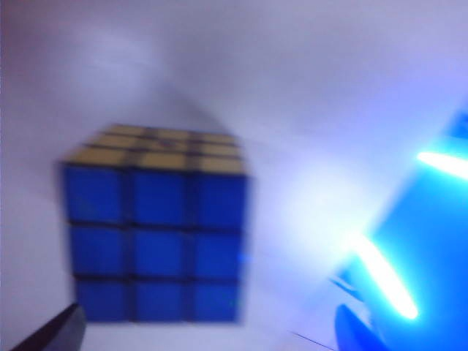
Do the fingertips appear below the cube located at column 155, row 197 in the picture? Yes.
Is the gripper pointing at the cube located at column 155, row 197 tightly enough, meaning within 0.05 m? yes
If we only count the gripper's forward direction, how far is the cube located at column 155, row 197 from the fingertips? 0.022 m in the pointing direction.
